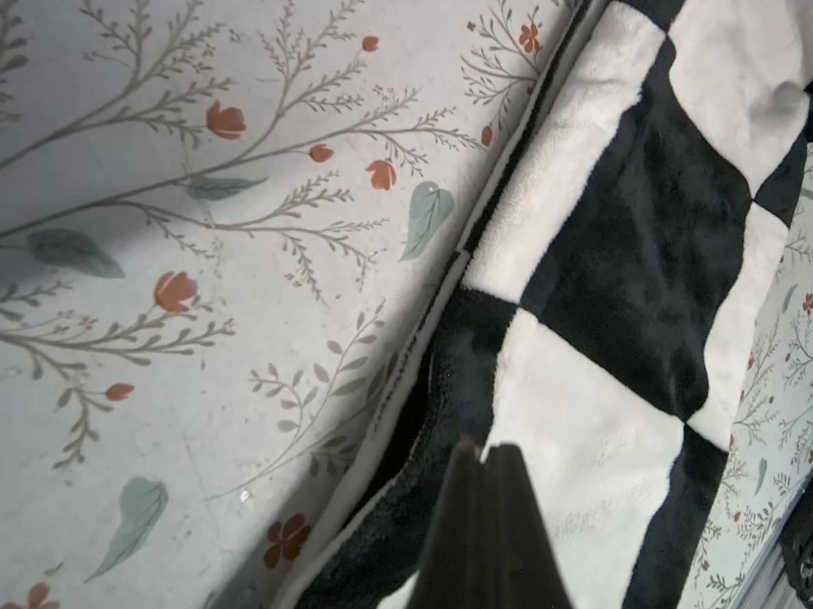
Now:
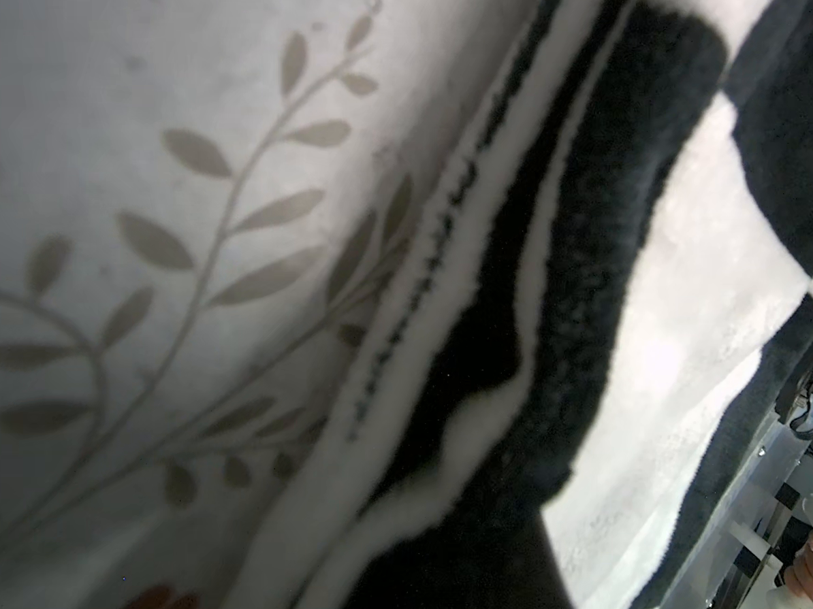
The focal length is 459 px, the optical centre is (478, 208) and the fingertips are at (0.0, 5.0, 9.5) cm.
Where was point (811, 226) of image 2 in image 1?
[640, 375]
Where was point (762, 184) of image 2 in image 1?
[585, 347]
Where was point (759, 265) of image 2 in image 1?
[613, 399]
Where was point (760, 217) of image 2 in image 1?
[595, 366]
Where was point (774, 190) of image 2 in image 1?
[597, 351]
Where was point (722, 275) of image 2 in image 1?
[579, 402]
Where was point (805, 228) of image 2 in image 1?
[637, 376]
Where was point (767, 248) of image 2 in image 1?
[613, 387]
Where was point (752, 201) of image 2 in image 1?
[582, 356]
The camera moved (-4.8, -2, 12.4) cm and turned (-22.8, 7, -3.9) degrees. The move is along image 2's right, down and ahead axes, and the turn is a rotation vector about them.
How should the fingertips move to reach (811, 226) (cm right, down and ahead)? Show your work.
In image 1: (640, 375)
Lens distortion: small
With the camera's turn undone = (640, 375) rotated by (22.8, -7, 3.9) degrees = (566, 191)
Shift in x = 566 - 811 = -245 px
Pixels from centre = 566 - 478 = 88 px
Depth = (focal length × move right - pixels from centre × move ahead) / shift = (459 × (-4.8) - 88 × 12.4) / (-245) = (-2203.2 - 1091.2) / (-245) = -3294.4 / (-245) = 13.4 cm
Right of the camera = (x - centre x) × depth / focal length = (811 - 478) × 13.4 / 459 = 9.7 cm
Down from the camera = (y - centre y) × depth / focal length = (226 - 208) × 13.4 / 459 = 0.5 cm
From the fingertips = (right, down, depth) - fingertips = (9.7, 0.5, 13.4) - (0.0, 5.0, 9.5) = (9.7, -4.5, 3.9) cm
Is that point where the fingertips would close? no
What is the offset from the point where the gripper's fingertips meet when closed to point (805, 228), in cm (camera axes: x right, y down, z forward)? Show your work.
In image 1: (637, 376)
Lens distortion: small
With the camera's turn undone = (637, 376) rotated by (22.8, -7, 3.9) degrees = (563, 192)
Shift in x = 563 - 805 = -242 px
Pixels from centre = 563 - 478 = 85 px
Depth = (focal length × move right - pixels from centre × move ahead) / shift = (459 × (-4.8) - 85 × 12.4) / (-242) = (-2203.2 - 1054) / (-242) = -3257.2 / (-242) = 13.5 cm
Right of the camera = (x - centre x) × depth / focal length = (805 - 478) × 13.5 / 459 = 9.6 cm
Down from the camera = (y - centre y) × depth / focal length = (228 - 208) × 13.5 / 459 = 0.6 cm
From the fingertips = (right, down, depth) - fingertips = (9.6, 0.6, 13.5) - (0.0, 5.0, 9.5) = (9.6, -4.4, 4.0) cm
Is that point where the fingertips would close? no
